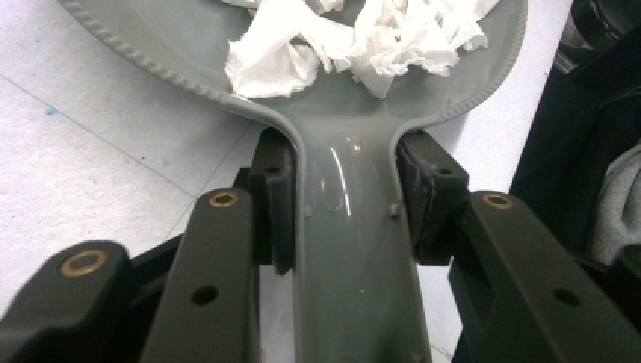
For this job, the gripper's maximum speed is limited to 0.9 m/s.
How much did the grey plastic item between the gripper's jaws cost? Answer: The photo can't show what it cost, so I can't tell.
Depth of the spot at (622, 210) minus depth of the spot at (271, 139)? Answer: The gap is 13.8 cm.
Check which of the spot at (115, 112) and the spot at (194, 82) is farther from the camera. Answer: Probably the spot at (115, 112).
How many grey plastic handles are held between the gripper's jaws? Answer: Just one.
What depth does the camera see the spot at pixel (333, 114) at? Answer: 11.0 cm or so.
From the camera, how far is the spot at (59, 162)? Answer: Approximately 9.7 cm.
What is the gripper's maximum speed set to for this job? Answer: The gripper's maximum speed is set to 0.9 m/s.
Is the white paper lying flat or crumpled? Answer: The white paper is crumpled.
